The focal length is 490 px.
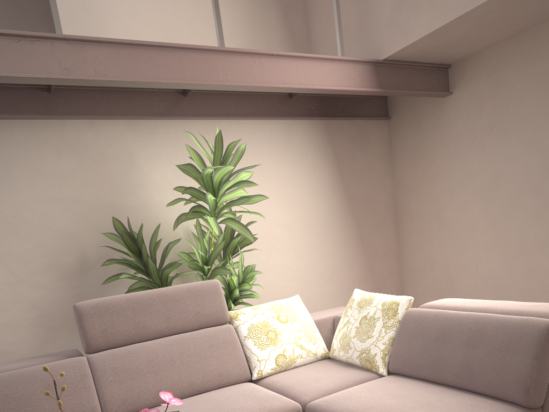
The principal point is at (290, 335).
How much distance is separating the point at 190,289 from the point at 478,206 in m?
2.39

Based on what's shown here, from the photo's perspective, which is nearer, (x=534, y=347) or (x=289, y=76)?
(x=534, y=347)

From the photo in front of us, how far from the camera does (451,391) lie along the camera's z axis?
6.85 feet

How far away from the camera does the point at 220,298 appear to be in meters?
2.74

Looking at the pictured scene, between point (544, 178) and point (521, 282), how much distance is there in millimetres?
733

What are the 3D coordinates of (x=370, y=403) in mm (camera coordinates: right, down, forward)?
(338, 287, 2062)

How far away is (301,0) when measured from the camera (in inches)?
154

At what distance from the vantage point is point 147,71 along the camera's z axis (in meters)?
2.62

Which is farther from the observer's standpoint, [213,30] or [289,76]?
[213,30]

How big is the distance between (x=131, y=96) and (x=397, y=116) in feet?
7.43

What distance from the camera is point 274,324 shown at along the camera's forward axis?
2.78 metres

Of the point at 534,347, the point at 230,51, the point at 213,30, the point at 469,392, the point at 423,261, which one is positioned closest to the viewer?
the point at 534,347

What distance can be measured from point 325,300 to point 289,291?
14.7 inches

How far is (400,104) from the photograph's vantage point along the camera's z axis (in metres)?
4.19

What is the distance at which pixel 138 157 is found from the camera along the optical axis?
332 centimetres

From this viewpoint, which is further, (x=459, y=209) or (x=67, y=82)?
(x=459, y=209)

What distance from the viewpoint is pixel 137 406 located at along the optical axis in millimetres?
2369

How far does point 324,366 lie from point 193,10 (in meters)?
2.76

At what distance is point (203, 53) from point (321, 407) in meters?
2.11

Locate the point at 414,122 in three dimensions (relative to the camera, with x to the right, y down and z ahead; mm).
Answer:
(1042, -1804, 4111)

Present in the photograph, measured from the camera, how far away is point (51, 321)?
3.16 meters

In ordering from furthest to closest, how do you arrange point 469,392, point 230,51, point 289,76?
point 289,76 > point 230,51 > point 469,392

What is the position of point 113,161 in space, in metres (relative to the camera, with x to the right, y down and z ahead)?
(-1.18, -1.16, 3.24)
